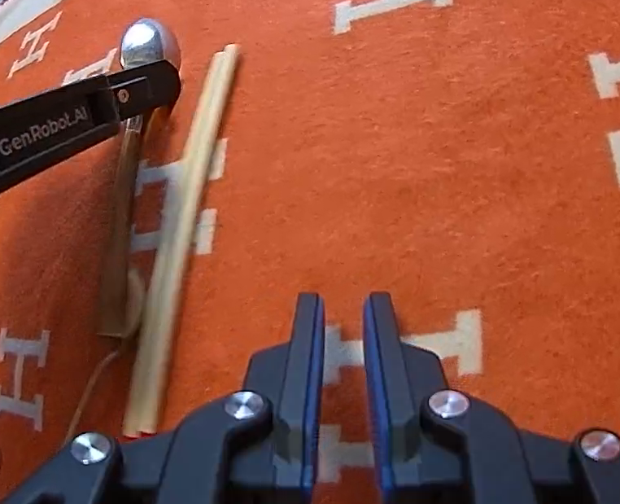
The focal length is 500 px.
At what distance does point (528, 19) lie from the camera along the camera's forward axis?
0.139 m

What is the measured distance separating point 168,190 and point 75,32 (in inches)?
6.68

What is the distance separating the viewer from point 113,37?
24.3cm

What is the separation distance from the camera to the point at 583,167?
0.395 ft

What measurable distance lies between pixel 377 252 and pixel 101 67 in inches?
7.49

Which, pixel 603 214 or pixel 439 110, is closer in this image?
pixel 603 214

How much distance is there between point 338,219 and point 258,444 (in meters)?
0.084

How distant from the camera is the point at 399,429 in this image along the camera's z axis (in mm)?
80

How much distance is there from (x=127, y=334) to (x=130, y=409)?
0.028 m

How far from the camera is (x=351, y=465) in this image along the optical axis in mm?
127

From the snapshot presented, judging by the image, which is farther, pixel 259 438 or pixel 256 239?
pixel 256 239

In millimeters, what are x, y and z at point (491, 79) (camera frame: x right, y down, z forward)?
(56, -52, 139)

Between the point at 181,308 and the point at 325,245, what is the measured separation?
0.056 meters

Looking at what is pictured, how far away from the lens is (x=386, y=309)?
11.7 cm

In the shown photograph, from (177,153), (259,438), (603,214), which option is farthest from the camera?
(177,153)

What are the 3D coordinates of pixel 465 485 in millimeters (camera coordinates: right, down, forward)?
(23, 36, 67)

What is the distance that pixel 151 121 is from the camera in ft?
0.666

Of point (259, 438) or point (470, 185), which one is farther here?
point (470, 185)

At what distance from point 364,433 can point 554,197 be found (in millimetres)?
82

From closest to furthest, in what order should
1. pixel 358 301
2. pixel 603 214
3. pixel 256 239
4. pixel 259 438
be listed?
pixel 259 438 < pixel 603 214 < pixel 358 301 < pixel 256 239

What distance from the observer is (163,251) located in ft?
0.576

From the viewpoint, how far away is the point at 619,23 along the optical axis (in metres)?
0.124

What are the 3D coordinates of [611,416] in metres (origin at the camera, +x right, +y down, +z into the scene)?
(0.072, 0.043, 0.101)
